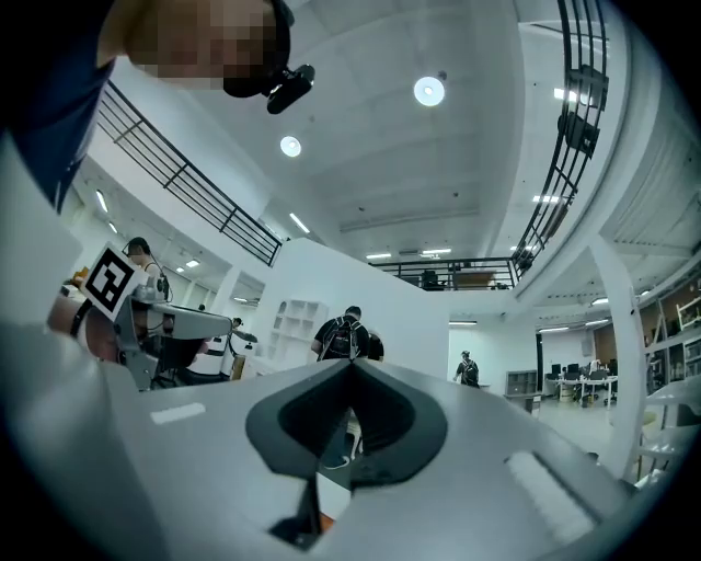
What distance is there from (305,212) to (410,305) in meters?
4.963

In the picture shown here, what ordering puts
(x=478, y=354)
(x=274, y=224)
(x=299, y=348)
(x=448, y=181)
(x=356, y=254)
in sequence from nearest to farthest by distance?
(x=299, y=348) → (x=478, y=354) → (x=448, y=181) → (x=274, y=224) → (x=356, y=254)

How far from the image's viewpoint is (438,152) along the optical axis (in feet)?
11.080

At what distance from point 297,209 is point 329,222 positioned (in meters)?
1.516

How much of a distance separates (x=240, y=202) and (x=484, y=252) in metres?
7.524

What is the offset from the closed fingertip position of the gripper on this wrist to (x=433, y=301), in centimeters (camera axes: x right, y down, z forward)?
(109.2, 27.5, 200.4)

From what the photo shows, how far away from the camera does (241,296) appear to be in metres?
7.261

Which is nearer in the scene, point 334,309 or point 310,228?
point 334,309

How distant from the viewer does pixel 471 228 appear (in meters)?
5.026

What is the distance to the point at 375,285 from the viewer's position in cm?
257.4

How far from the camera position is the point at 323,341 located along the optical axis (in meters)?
1.642

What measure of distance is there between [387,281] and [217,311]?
3429mm

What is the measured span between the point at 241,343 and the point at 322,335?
79.52 inches

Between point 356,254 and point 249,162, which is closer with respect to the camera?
point 249,162

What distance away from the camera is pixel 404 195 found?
15.884ft

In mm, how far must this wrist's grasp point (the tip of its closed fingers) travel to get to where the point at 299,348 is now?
2803

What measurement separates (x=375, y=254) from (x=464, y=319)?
15.680 ft

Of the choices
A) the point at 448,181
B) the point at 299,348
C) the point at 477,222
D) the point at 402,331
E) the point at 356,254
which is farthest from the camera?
the point at 356,254

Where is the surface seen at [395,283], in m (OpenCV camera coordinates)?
(0.641, 0.082, 2.450)

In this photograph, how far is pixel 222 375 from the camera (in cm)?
218.0

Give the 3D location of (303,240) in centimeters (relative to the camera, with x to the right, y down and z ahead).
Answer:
(-122.5, -92.2, 391.9)

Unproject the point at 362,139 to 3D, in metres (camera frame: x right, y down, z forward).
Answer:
(0.217, -3.584, 3.539)

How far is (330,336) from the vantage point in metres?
1.593

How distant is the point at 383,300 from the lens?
2399mm

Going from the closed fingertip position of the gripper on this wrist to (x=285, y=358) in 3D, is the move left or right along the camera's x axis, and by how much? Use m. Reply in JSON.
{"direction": "left", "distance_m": 1.168}

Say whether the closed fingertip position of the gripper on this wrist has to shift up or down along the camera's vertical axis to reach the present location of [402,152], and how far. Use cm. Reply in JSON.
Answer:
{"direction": "up", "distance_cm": 335.4}

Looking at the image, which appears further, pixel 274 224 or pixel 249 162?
pixel 274 224
